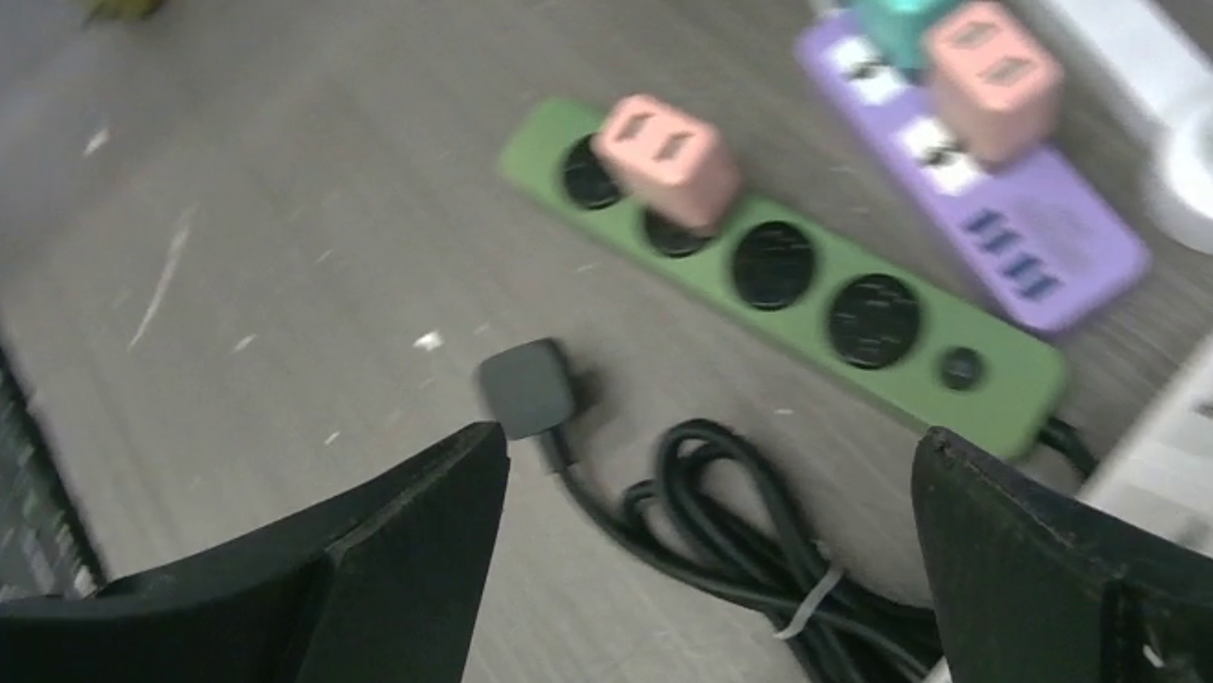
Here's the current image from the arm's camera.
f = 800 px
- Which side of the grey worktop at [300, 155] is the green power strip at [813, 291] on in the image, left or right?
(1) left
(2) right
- (2) right
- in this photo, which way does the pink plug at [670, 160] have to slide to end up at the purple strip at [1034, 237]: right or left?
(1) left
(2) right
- (2) right
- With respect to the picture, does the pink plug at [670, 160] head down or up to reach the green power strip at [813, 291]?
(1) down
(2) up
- (1) down
